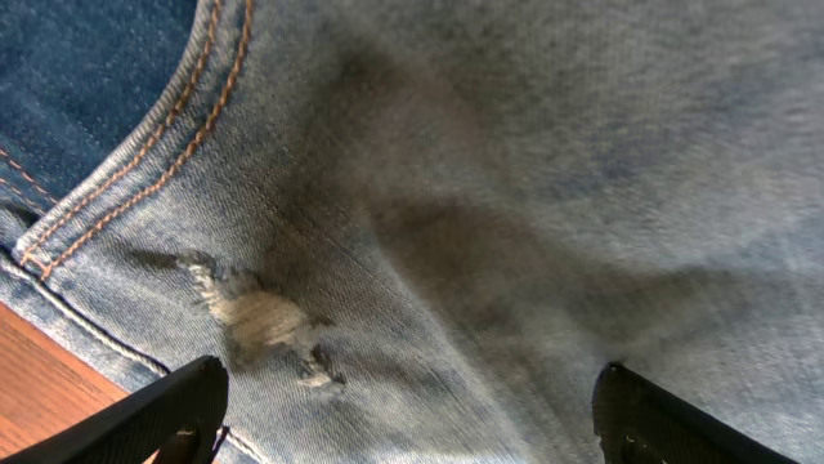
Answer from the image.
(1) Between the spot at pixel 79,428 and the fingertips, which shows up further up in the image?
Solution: the fingertips
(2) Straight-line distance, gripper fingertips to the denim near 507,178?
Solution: ~51 mm
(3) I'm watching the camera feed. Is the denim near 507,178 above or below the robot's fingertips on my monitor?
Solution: above
